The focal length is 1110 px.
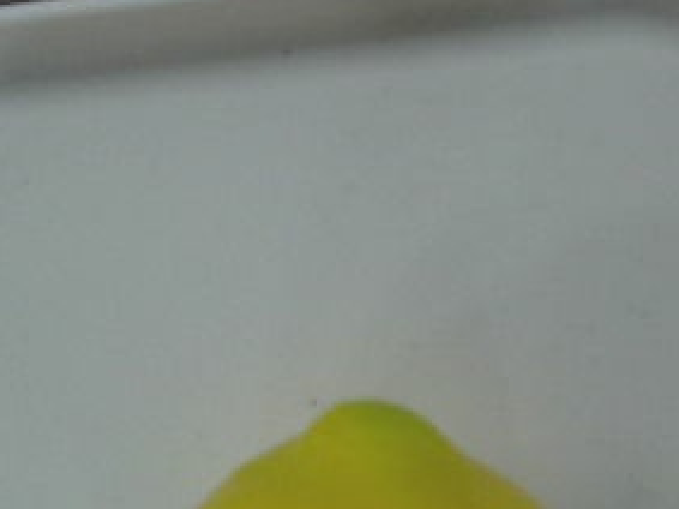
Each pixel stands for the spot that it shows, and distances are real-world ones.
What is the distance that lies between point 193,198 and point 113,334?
0.025m

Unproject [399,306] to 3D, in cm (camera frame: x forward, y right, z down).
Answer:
(17.1, 0.9, 0.8)

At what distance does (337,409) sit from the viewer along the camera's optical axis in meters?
0.140

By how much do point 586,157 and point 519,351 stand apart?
0.101ft

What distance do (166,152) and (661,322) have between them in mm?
79

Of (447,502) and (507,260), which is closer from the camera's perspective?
(447,502)

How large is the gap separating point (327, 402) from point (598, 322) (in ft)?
0.139

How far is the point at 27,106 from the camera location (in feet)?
0.572

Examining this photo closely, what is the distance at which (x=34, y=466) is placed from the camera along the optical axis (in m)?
0.176

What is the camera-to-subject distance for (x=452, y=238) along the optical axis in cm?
17.0

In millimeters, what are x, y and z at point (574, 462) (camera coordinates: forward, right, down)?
(170, 35, 31)

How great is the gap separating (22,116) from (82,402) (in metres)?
0.047

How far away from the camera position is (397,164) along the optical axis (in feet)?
0.557

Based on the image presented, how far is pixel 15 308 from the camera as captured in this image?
0.576ft

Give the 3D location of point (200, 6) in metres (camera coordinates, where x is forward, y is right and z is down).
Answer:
(0.166, -0.021, -0.038)

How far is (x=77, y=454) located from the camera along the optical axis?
0.575 ft

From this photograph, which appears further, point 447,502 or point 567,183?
point 567,183

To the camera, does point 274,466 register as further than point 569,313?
No

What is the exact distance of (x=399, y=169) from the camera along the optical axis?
0.557 feet

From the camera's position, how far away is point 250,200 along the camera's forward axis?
17.2 centimetres

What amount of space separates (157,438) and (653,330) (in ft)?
0.253
